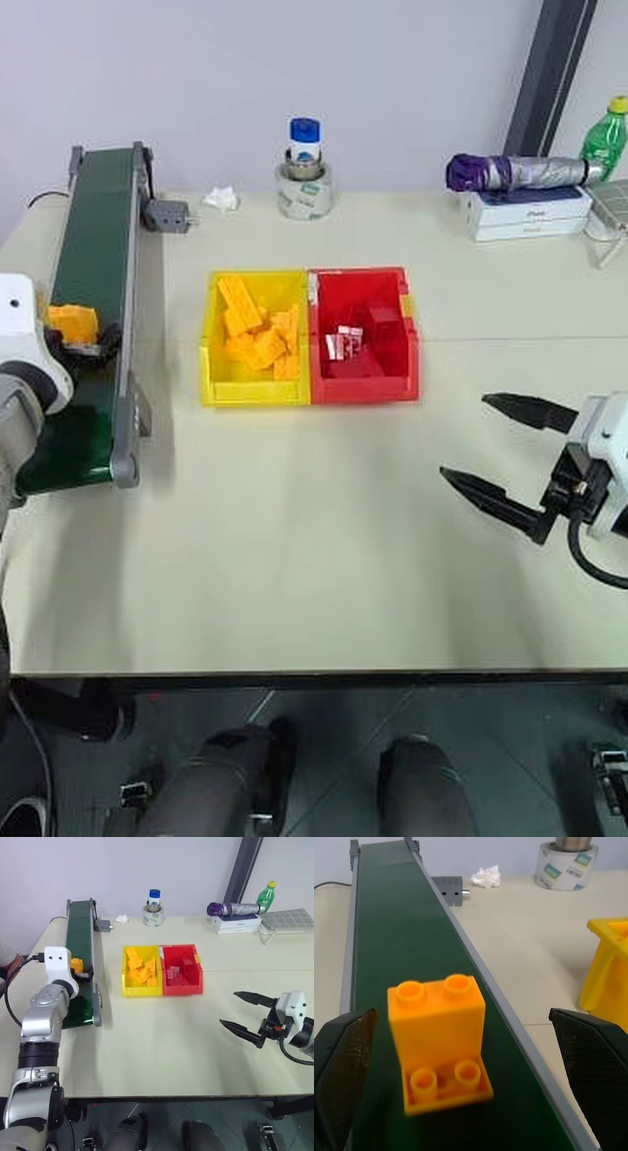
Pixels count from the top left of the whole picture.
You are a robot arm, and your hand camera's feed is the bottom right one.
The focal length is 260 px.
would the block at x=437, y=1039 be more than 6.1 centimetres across no
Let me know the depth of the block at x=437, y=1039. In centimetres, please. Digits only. 9.7
